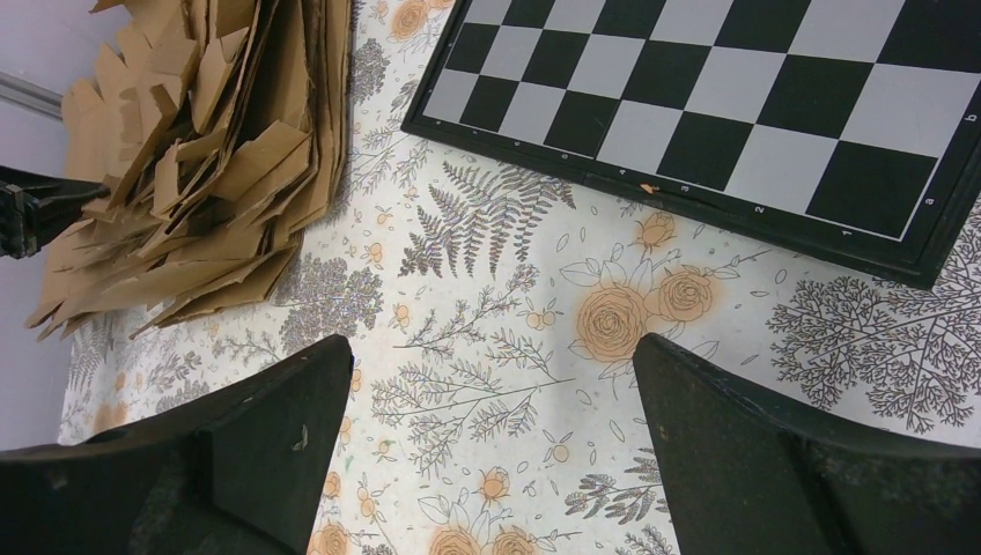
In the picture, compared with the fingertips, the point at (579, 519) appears lower.
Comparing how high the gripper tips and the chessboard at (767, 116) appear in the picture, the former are lower.
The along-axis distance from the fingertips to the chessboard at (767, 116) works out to 13cm.
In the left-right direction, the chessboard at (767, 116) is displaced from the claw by 13cm right.
